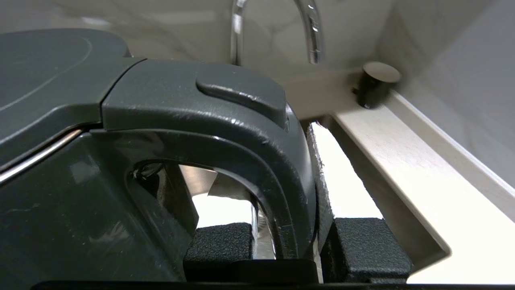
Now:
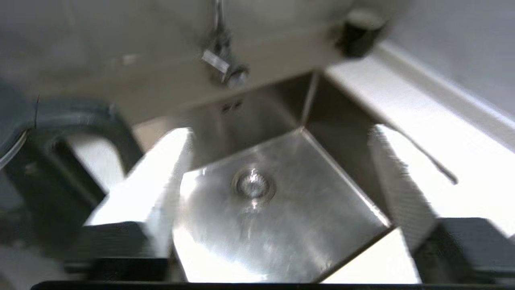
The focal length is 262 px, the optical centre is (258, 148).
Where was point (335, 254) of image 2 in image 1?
out of view
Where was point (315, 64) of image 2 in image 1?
[329, 108]
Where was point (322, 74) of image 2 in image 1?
[335, 119]
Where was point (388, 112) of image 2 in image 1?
[391, 168]
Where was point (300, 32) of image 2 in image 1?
[319, 76]
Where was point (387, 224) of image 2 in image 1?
hidden
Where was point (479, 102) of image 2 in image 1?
[489, 171]
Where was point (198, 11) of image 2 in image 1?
[220, 54]
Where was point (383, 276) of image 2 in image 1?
out of view
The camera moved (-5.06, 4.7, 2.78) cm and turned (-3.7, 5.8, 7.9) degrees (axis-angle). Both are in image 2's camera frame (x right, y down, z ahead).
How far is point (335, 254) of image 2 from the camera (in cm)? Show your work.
Same point in image 1: out of view, so can't triangulate
Depth by eye ≈ 59.0 cm
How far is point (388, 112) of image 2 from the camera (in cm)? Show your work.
Same point in image 1: (391, 168)
Lens distortion: small
Without the rotation = (391, 168) rotated by (3.7, -5.8, -7.9) degrees = (359, 135)
Parallax in x = 359 - 388 = -29 px
Pixels from centre = 359 - 258 = 101 px
Depth = (focal length × move right - pixels from centre × move ahead) / parallax = (262 × (-5.06) - 101 × 2.78) / (-29) = (-1325.72 - 280.78) / (-29) = -1606.5 / (-29) = 55.4 cm
